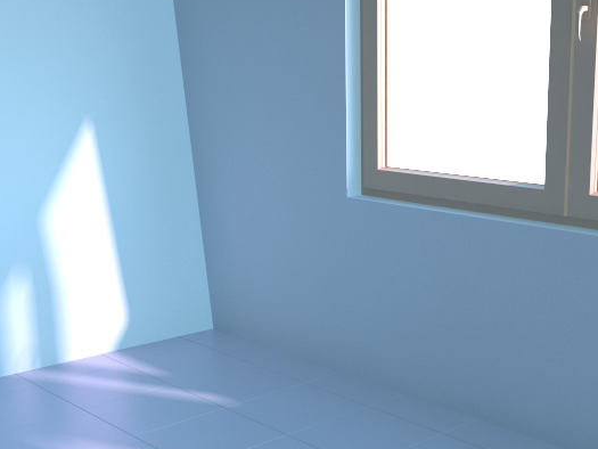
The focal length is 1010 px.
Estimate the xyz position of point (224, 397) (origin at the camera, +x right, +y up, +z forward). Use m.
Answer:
(-0.28, -0.65, 3.77)

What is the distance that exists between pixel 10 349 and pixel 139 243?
72cm

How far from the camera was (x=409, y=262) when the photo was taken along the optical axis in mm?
3658

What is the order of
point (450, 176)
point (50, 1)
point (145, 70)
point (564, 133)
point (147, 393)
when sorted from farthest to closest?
point (145, 70) → point (50, 1) → point (147, 393) → point (450, 176) → point (564, 133)

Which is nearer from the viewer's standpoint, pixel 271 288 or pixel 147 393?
pixel 147 393

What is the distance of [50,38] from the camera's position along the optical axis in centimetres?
416

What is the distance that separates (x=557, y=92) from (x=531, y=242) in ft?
1.55

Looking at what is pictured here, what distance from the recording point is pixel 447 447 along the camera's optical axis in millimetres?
3270

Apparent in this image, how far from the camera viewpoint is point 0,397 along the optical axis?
3.82 m

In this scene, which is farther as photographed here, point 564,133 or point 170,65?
point 170,65

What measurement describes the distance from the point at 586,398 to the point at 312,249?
1315mm

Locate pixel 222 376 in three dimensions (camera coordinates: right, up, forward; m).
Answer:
(-0.30, -0.61, 4.00)

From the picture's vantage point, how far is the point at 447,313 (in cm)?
355

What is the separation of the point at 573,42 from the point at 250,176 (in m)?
1.62

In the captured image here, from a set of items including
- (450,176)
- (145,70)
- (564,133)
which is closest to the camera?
(564,133)

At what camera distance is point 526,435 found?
335 centimetres

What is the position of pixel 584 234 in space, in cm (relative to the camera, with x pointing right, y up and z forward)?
(87, -3, 308)

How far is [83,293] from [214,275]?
2.09ft

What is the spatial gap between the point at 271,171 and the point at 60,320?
42.4 inches

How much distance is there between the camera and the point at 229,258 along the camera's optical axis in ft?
14.7

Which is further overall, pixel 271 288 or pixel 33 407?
pixel 271 288

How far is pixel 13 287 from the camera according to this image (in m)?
4.04

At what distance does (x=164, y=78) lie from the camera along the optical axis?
451 cm
